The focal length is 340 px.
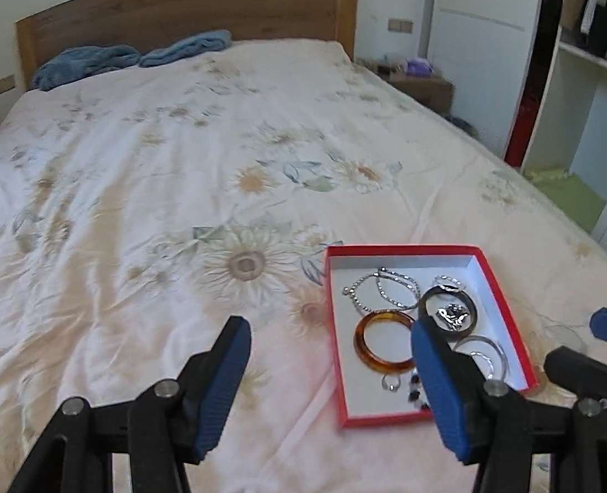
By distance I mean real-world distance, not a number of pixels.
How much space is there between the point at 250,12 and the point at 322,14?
0.383 meters

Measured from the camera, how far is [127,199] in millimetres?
536

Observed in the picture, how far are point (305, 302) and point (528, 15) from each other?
1.532m

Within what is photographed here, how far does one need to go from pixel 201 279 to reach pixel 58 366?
219 millimetres

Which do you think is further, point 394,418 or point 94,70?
point 94,70

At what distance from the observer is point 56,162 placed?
2.189ft

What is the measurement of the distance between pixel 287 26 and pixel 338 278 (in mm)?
1601

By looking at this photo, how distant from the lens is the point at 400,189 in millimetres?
553

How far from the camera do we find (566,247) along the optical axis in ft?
1.390

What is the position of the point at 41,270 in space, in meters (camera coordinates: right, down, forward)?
(-0.406, 0.042, 0.407)

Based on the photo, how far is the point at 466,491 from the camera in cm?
21.5

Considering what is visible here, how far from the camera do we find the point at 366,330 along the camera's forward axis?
358 millimetres

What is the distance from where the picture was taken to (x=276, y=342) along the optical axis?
0.350 m

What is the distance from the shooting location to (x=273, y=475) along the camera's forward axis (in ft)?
0.816

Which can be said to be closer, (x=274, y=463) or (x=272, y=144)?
(x=274, y=463)

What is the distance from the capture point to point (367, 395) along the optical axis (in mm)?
304

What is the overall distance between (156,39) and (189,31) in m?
0.173

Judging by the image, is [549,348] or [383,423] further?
[549,348]

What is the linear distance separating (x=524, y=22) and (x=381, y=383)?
1572 mm

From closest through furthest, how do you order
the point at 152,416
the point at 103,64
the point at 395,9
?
the point at 152,416, the point at 103,64, the point at 395,9

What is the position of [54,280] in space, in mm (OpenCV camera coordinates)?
(-341, 49, 370)

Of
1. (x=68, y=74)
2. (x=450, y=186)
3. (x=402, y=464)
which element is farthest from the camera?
(x=68, y=74)

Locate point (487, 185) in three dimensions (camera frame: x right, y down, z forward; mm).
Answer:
(339, -111, 555)
